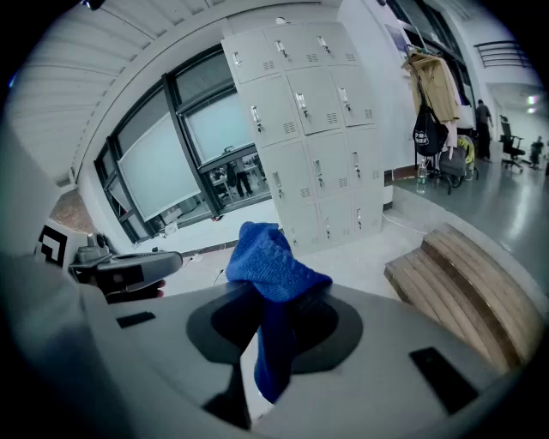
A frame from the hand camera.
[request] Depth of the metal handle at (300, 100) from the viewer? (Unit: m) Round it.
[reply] 0.6
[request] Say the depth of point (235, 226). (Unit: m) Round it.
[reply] 1.6
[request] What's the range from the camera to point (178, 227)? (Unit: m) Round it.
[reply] 1.8
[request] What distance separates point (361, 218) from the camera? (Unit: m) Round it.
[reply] 1.0
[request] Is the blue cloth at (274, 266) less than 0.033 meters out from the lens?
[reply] No.
